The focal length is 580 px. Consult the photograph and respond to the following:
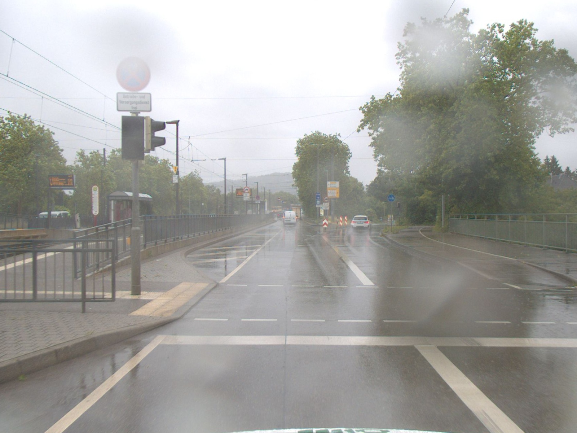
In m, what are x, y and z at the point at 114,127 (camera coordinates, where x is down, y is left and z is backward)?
(-1.49, 3.05, -10.39)

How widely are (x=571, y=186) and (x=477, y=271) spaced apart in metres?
22.0

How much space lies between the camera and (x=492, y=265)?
53.6 ft

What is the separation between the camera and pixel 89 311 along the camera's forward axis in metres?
8.63

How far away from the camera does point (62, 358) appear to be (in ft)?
19.9

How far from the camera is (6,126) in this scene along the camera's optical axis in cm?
6513

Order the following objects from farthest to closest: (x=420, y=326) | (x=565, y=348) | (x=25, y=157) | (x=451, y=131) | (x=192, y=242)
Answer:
(x=25, y=157) > (x=451, y=131) > (x=192, y=242) > (x=420, y=326) > (x=565, y=348)

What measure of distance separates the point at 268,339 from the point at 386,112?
1299 inches

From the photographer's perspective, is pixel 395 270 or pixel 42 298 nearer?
pixel 42 298

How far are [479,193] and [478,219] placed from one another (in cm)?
165

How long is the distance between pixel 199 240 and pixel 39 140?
45418 millimetres

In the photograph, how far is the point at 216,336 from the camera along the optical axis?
7.31 m

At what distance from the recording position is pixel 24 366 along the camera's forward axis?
5520 mm

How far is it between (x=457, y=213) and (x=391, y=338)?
115 feet

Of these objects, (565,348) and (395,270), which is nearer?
(565,348)

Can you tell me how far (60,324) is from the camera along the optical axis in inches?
293

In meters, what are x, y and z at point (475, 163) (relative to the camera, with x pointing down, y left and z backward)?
(-3.42, -12.55, -38.68)

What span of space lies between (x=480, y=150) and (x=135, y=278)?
88.8ft

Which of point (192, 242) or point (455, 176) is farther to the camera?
point (455, 176)

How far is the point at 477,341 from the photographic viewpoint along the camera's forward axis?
7100 mm

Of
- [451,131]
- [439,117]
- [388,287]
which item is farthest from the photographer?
[388,287]

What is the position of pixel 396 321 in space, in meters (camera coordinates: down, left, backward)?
(1.45, -1.58, -8.42)

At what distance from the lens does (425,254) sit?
2211cm
